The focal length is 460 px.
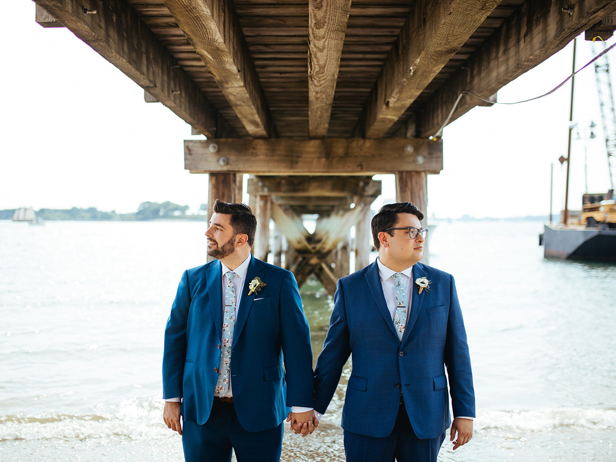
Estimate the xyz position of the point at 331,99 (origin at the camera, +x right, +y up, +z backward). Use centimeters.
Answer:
(18, 103, -356)

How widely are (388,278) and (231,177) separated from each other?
3385 mm

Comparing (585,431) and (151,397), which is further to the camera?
(151,397)

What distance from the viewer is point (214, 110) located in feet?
17.3

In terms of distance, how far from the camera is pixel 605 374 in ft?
23.4

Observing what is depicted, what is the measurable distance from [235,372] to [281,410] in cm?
32

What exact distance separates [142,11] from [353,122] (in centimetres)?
349

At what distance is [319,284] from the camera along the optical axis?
56.3ft

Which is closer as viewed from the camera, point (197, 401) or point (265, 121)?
point (197, 401)

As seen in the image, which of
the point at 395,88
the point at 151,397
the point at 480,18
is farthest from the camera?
the point at 151,397

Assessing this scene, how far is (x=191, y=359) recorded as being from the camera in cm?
223

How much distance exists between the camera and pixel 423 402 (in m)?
2.01

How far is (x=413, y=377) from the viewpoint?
202cm

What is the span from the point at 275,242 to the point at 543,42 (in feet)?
39.4

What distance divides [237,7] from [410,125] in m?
3.15

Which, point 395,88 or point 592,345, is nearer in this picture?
point 395,88

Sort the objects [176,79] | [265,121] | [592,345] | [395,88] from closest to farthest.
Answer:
[395,88] → [176,79] → [265,121] → [592,345]

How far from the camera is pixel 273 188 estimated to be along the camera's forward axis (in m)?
8.83

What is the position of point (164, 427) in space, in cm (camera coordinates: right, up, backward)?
(-144, -197, -460)

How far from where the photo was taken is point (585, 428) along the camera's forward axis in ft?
14.8

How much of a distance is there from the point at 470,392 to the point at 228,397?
1.12 m

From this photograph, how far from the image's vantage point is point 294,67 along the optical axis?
3846mm

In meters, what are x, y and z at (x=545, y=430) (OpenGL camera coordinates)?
(2.31, -1.94, -4.46)
